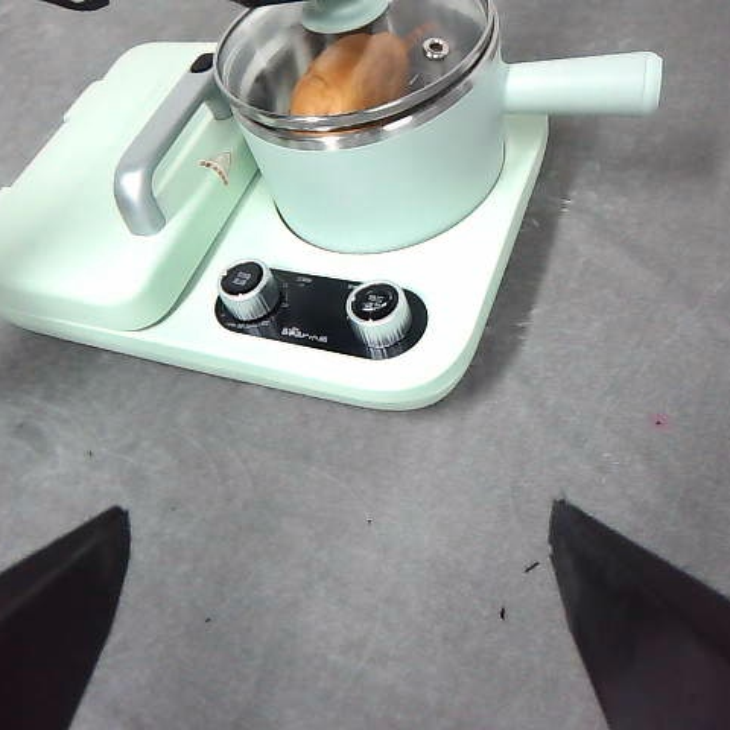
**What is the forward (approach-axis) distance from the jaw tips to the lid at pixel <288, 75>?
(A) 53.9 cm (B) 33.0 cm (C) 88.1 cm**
(B) 33.0 cm

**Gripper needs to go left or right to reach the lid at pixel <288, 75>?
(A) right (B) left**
(B) left

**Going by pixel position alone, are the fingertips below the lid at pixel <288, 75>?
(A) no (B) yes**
(B) yes

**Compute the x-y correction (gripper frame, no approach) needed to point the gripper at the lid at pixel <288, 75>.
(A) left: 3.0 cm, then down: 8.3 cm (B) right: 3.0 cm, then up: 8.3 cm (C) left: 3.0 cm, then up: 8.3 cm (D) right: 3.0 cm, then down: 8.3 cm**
(C) left: 3.0 cm, then up: 8.3 cm

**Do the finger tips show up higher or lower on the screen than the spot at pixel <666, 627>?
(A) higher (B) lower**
(A) higher

